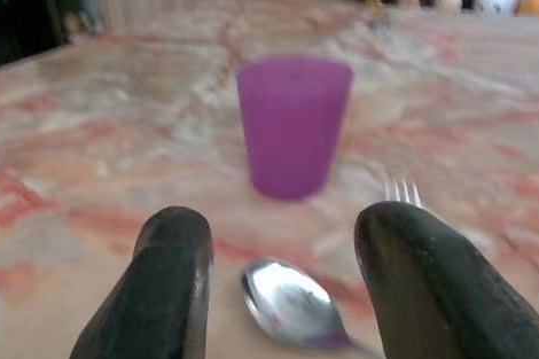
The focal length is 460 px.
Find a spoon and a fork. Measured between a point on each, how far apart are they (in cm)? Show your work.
Spoon: pixel (294, 304), depth ≈ 22.4 cm
Fork: pixel (403, 192), depth ≈ 32.5 cm
Offset across the image ≈ 11.2 cm
Depth offset = 32.5 - 22.4 = 10.1 cm
Total distance = √(offset across the image² + depth offset²) = √(11.2² + 10.1²) = 15.1 cm
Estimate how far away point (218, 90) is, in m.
0.509
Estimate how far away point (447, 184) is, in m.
0.331
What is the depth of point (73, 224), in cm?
31.0
